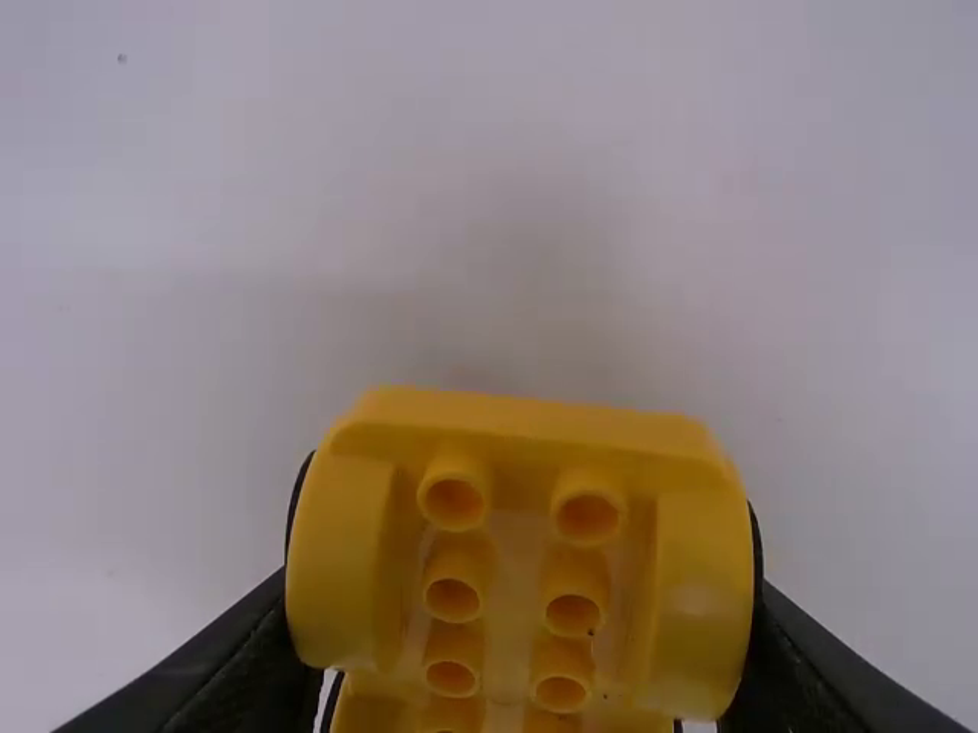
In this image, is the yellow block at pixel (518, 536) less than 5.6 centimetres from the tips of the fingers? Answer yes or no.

yes

